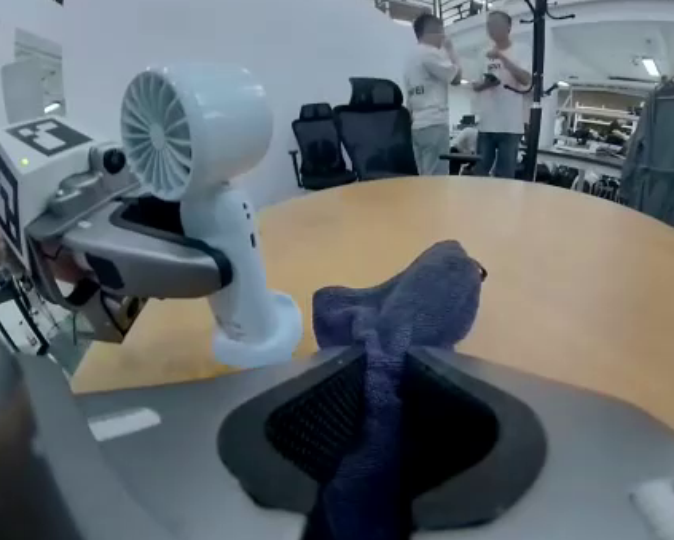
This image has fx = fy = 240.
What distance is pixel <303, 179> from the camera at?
Roughly 220.5 cm from the viewpoint.
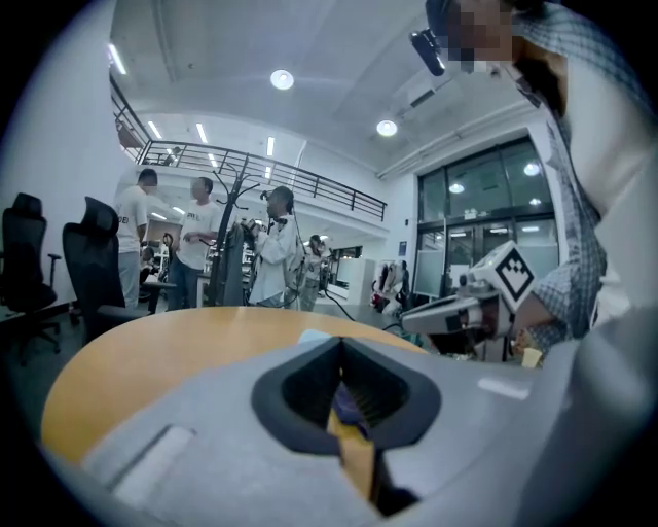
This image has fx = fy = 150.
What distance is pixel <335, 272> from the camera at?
Roughly 593.1 cm from the viewpoint.
